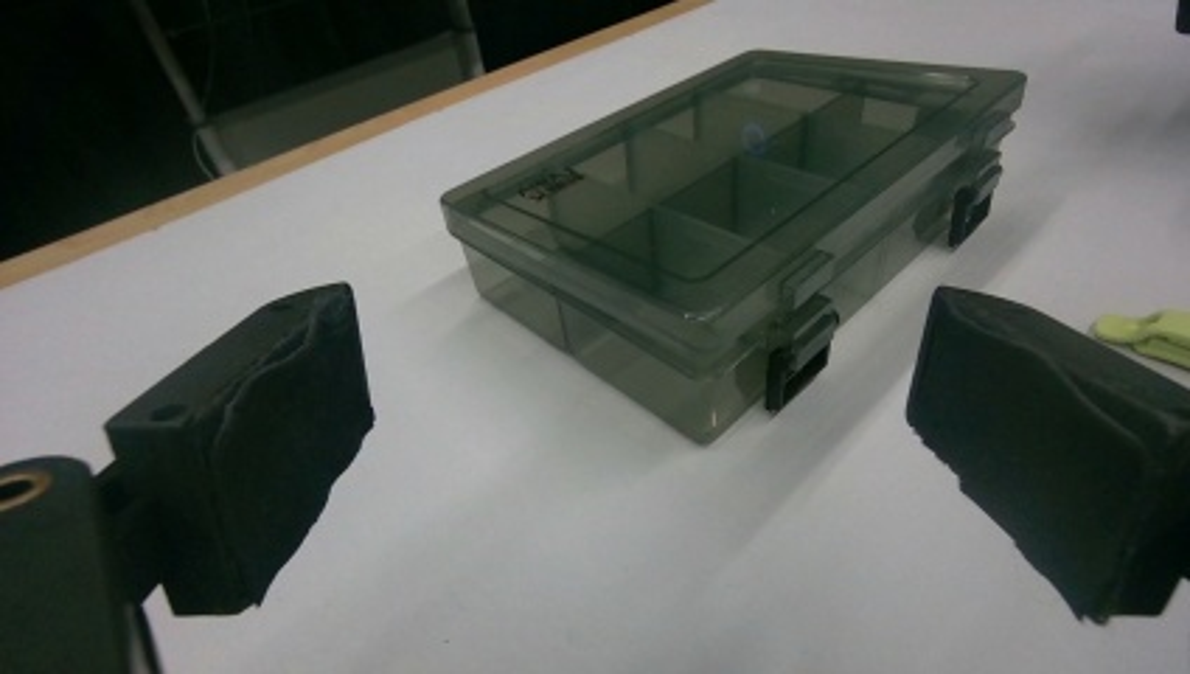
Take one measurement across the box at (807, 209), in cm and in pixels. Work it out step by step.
Real size: about 20.0 cm
Edges: (541, 333), (1012, 114)
Apparent size = sqrt((1012 - 541)^2 + (333 - 114)^2) = 519 px
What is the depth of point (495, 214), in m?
0.221
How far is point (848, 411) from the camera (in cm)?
19.0
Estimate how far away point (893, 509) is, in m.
0.162
